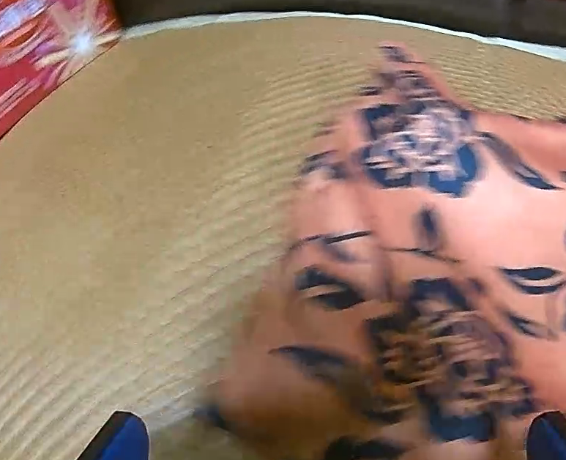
[request] How long would a straight line from the point at (43, 28) to the point at (479, 16) be in centimeters?
[reply] 44.6
[request] I'd like the distance from the camera to the point at (43, 28). Use centimeters.
[reply] 38.5
[request] how far away is the point at (147, 313) from the point at (446, 37)
Use centimeters.
[reply] 34.0
